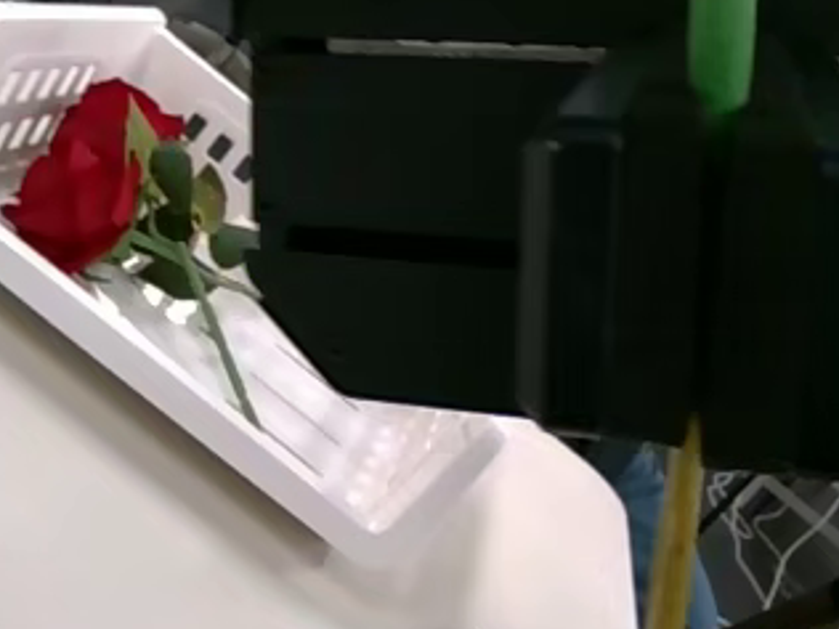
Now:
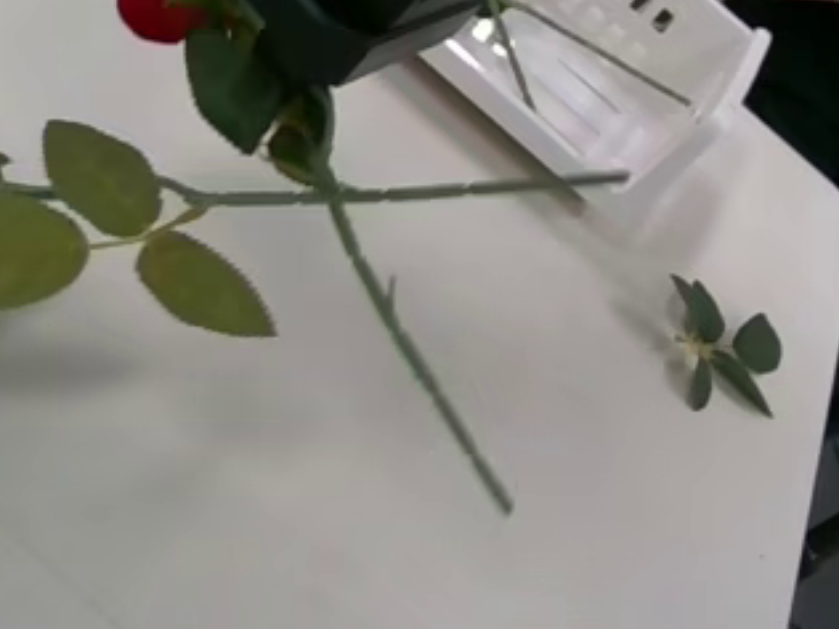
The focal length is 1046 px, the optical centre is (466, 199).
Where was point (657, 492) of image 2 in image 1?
out of view
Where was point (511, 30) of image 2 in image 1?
[220, 315]
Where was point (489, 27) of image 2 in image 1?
[190, 310]
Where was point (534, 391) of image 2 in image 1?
out of view
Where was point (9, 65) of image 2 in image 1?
out of view
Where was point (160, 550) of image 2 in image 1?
out of view
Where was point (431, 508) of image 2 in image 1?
out of view
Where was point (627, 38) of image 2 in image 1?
hidden
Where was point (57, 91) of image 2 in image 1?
out of view
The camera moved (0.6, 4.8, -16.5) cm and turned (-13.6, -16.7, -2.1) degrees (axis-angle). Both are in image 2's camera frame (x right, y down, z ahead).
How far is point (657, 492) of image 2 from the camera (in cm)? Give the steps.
Same point in image 1: out of view, so can't triangulate
Estimated depth ≈ 59.5 cm
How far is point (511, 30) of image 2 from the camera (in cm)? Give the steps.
Same point in image 1: (220, 315)
Lens distortion: small
Corrected for the turn = (220, 315) rotated by (13.6, 16.7, 2.1) degrees = (531, 61)
Disparity in y = 61 - 30 = 31 px
Pixels from centre = 61 - 199 = -138 px
Depth = (focal length × move down - pixels from centre × move ahead) / disparity = (1046 × 4.8 - (-138) × (-16.5)) / 31 = (5020.8 - 2277) / 31 = 2743.8 / 31 = 88.5 cm
